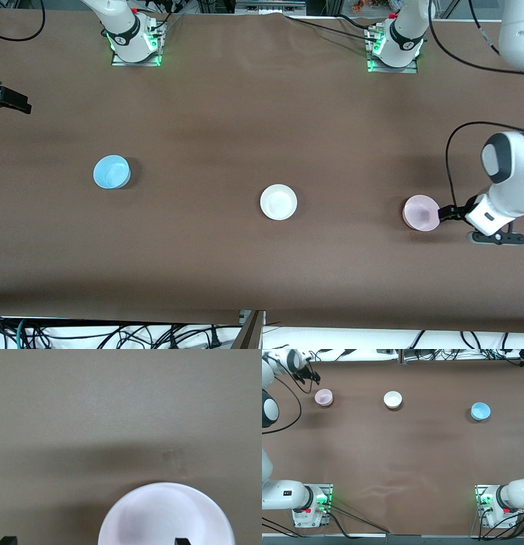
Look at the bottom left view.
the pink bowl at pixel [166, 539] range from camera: 28 cm
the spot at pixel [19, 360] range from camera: 26 cm
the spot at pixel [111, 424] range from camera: 26 cm
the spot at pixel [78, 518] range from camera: 27 cm
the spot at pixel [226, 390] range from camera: 26 cm
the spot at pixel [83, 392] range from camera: 26 cm
